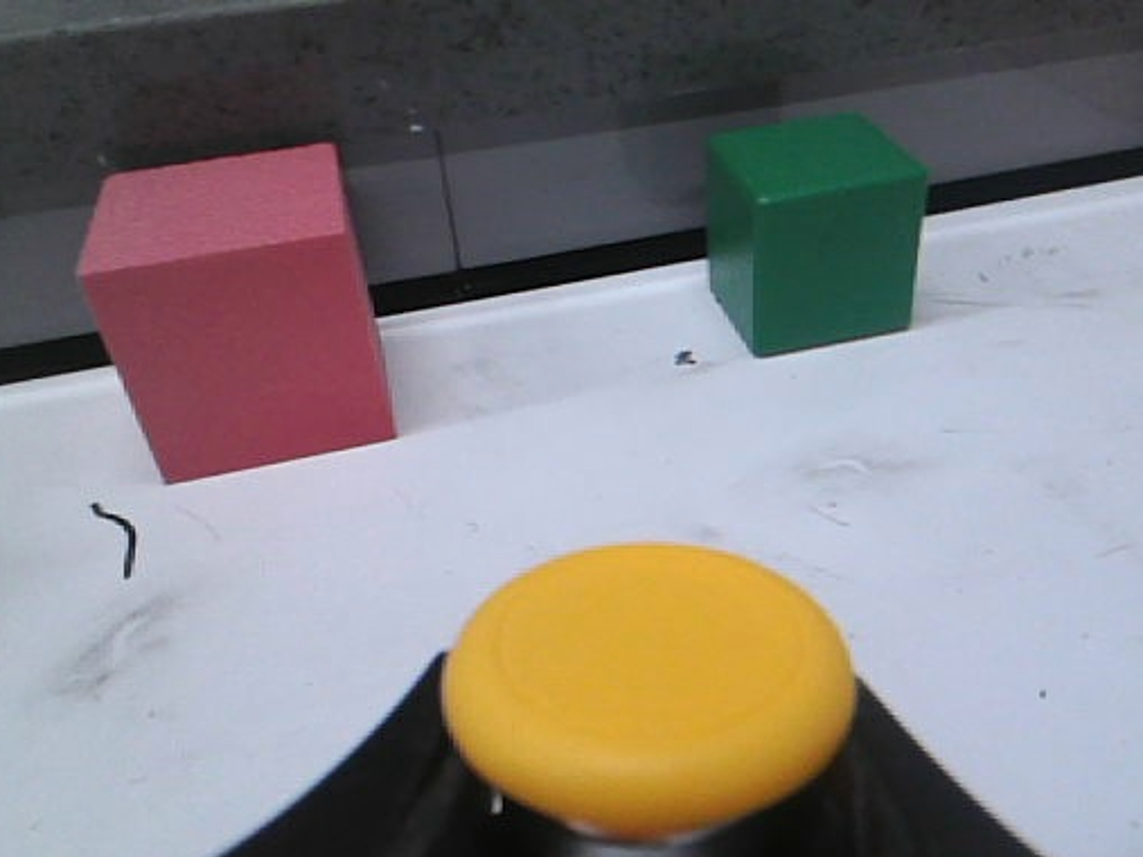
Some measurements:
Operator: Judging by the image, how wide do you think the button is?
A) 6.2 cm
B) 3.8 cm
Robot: B
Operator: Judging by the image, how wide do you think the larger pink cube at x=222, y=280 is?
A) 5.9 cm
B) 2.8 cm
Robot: A
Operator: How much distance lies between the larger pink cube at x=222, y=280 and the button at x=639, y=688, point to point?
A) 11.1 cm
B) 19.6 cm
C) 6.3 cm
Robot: B
